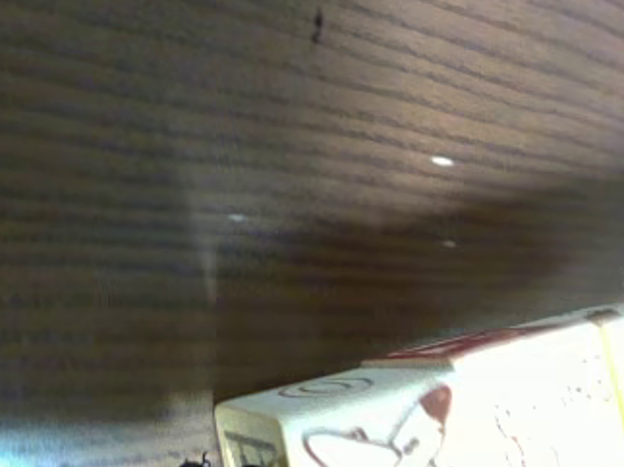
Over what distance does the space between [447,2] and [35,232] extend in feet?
0.261

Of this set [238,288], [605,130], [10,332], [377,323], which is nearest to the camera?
[10,332]

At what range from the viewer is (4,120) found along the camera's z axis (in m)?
0.077

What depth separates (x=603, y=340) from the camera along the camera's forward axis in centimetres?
11.6

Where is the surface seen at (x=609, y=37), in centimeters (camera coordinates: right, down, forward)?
(6.2, -4.1, 14.5)

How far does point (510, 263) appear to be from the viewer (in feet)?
0.484

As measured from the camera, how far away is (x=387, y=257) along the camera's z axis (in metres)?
0.124

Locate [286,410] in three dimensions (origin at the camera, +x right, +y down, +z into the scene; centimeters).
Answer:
(-0.4, 2.7, 9.4)

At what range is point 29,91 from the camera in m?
0.078

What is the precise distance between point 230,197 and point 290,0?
0.031m

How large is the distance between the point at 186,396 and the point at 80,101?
0.171ft

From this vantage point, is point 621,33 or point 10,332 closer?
point 10,332

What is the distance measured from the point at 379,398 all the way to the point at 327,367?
0.095 feet

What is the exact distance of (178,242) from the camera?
0.096 meters

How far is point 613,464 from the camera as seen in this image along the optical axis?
114mm

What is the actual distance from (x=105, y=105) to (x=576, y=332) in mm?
87

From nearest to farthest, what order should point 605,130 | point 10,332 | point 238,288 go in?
1. point 10,332
2. point 238,288
3. point 605,130

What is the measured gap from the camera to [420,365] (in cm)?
11.0

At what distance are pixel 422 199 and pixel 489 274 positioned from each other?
30 millimetres

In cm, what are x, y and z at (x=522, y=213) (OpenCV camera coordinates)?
(4.5, -0.4, 14.5)

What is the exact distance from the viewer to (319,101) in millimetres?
105

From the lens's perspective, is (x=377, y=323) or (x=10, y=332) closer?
(x=10, y=332)

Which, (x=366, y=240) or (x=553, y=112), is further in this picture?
(x=553, y=112)
